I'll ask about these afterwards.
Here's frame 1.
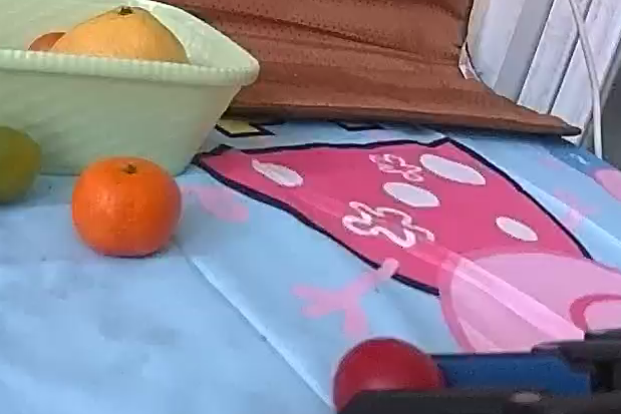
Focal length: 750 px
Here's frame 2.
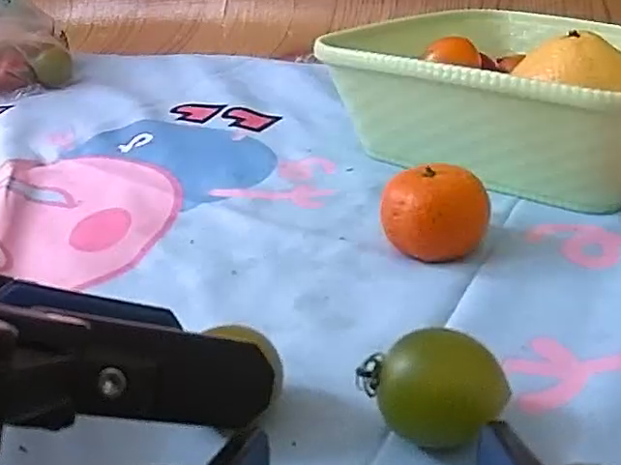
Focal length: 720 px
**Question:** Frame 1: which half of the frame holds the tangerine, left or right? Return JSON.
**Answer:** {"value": "left"}

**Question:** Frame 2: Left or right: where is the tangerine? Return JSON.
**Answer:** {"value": "right"}

